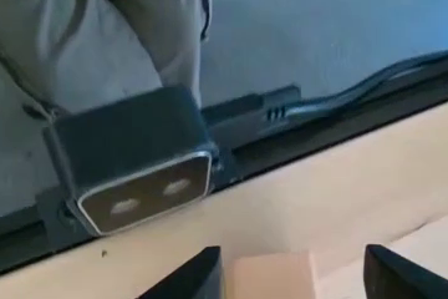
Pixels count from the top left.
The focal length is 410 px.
is it lined up with the tan block at pixel [276, 298] within 0.7 inches or not
Format: JSON Answer: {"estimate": false}
what's the forward distance to the tan block at pixel [276, 298] from the fingertips along the tool axis
In inches, please. Format: JSON Answer: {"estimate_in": 0.9}
